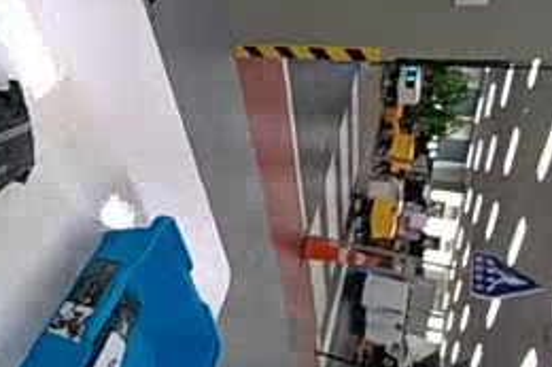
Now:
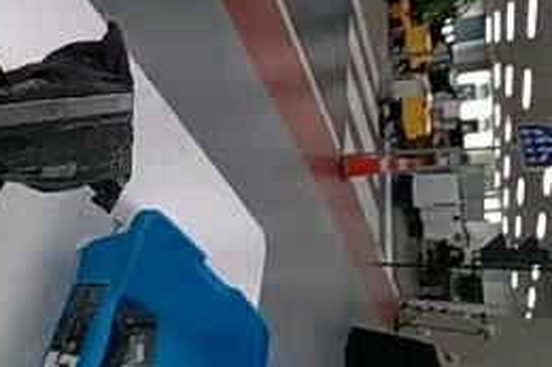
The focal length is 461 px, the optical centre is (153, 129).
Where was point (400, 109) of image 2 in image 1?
[370, 207]
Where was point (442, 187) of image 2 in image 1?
[392, 293]
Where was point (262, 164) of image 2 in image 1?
[232, 222]
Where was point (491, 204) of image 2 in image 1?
[435, 324]
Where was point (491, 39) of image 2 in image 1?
[470, 165]
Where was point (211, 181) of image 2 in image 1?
[203, 214]
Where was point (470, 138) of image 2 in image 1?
[430, 254]
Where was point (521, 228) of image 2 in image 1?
[457, 354]
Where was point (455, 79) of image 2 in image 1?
[428, 193]
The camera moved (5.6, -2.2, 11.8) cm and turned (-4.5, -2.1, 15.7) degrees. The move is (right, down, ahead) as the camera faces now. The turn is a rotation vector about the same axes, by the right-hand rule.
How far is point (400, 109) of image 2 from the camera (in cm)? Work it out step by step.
Match in image 1: (370, 207)
Lens distortion: small
With the camera's turn undone = (370, 207) rotated by (4.5, 2.1, -15.7) degrees = (398, 107)
Shift in x = 398 - 400 = -2 px, too small to triangulate
Depth ≈ 738.8 cm
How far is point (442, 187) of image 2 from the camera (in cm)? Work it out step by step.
Match in image 1: (392, 293)
Lens distortion: small
With the camera's turn undone = (392, 293) rotated by (4.5, 2.1, -15.7) degrees = (440, 184)
Shift in y = 184 - 187 = -3 px, too small to triangulate
Depth ≈ 749.1 cm
